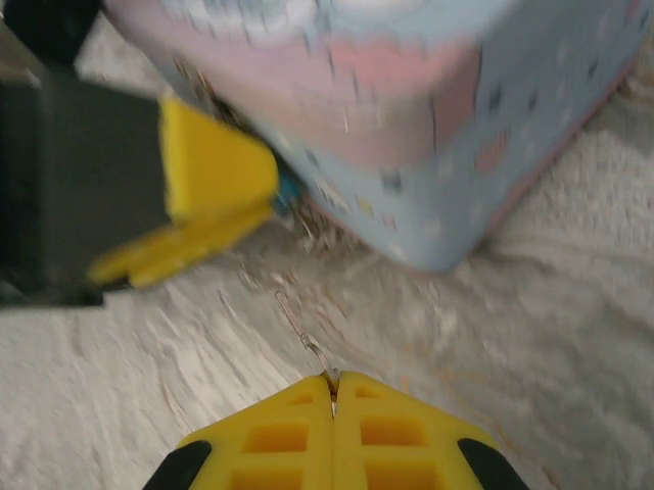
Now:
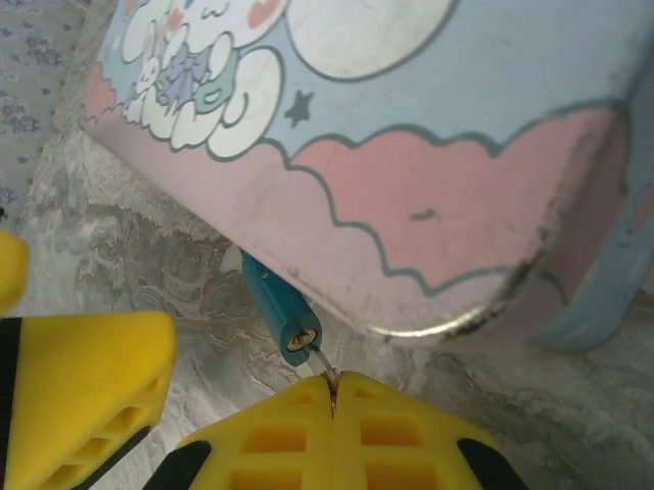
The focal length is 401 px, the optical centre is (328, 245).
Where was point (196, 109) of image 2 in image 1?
moved
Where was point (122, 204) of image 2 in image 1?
hidden
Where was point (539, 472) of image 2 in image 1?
[523, 420]
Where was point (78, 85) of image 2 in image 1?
out of view
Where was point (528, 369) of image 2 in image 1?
[531, 350]
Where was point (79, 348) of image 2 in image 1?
[172, 258]
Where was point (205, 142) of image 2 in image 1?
moved
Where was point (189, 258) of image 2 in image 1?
hidden
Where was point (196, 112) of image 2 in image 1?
moved
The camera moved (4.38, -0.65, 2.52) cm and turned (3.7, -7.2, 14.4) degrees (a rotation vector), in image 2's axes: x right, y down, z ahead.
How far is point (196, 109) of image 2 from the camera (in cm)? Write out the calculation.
Match in image 1: it moved, so can't triangulate
Depth by eye ≈ 8.0 cm
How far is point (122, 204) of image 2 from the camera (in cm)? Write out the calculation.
Match in image 1: hidden, so can't triangulate
Depth by eye ≈ 30.5 cm
